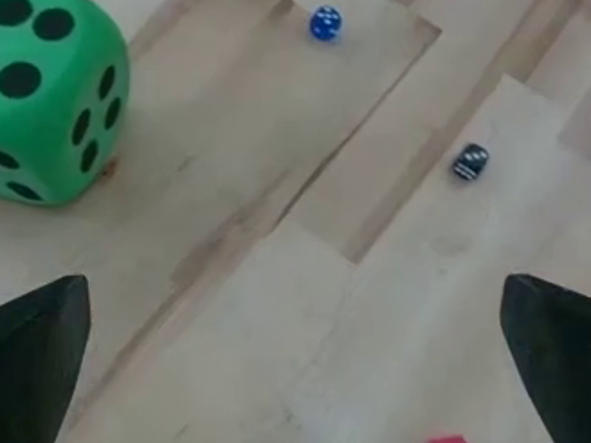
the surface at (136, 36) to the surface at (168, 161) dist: 8.2 cm
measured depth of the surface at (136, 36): 32.0 cm
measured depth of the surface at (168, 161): 29.6 cm
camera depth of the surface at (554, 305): 9.6 cm
